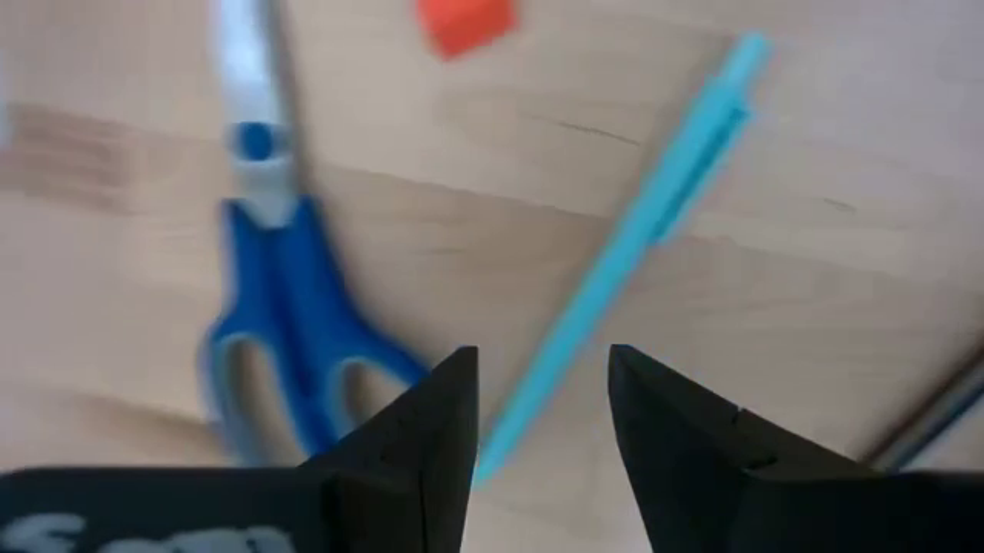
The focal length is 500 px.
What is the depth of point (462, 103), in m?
0.125
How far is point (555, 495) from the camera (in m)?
0.164
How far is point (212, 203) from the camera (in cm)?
14.0
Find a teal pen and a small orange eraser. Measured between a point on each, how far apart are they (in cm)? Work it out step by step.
Teal pen: at (674, 185), depth ≈ 12.4 cm
Small orange eraser: at (463, 25), depth ≈ 11.5 cm
Gap across the image ≈ 6.3 cm
Depth gap = 12.4 - 11.5 = 0.9 cm
Straight-line distance = sqrt(gap across the image^2 + depth gap^2) = sqrt(6.3^2 + 0.9^2) = 6.4 cm
